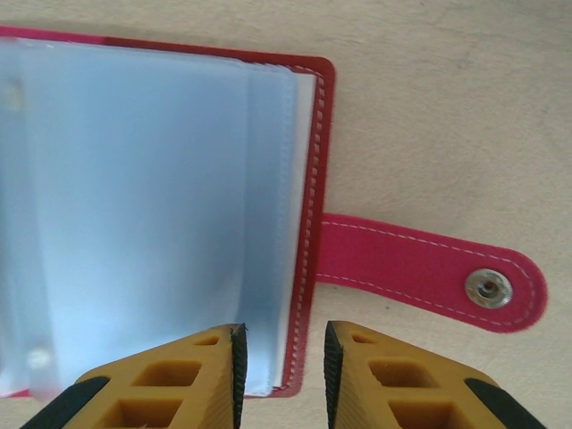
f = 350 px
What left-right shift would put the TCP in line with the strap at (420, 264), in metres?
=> right by 0.040
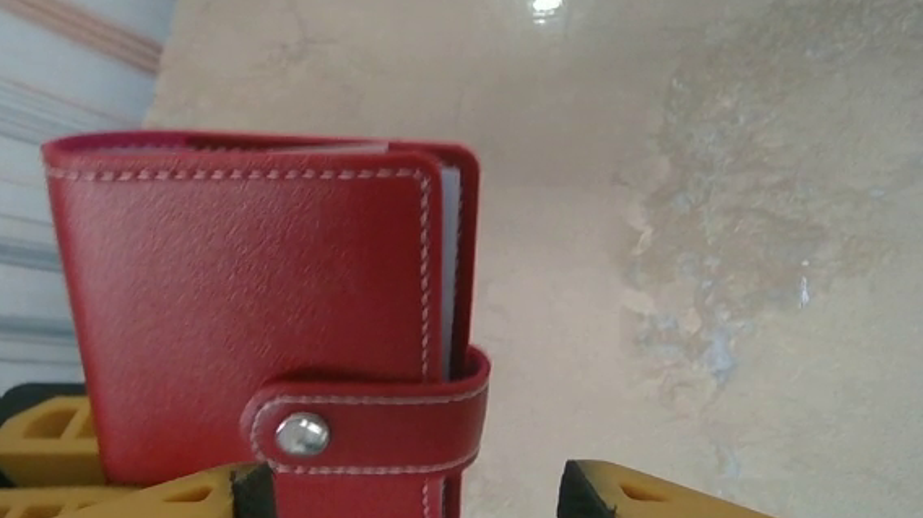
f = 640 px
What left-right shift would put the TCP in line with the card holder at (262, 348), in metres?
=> left by 0.028
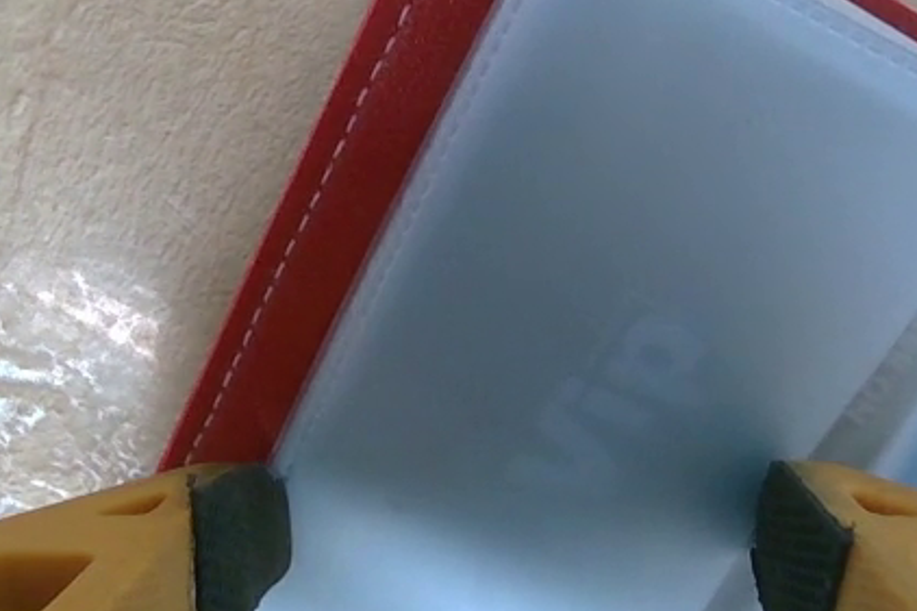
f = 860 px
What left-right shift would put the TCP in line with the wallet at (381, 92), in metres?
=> left by 0.013
